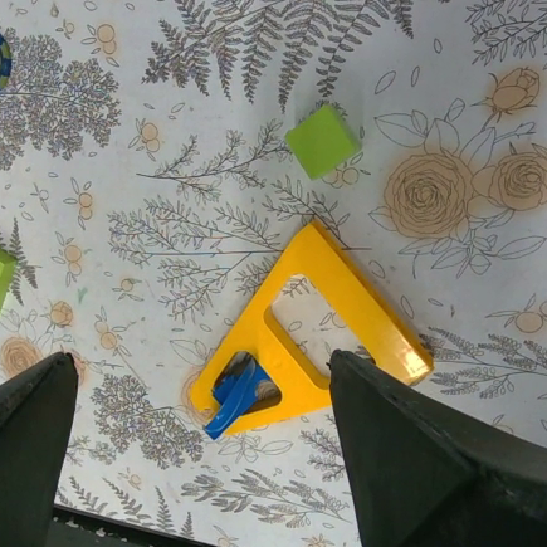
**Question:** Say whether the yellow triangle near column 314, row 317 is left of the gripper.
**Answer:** no

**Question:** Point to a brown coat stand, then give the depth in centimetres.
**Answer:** I don't see a brown coat stand.

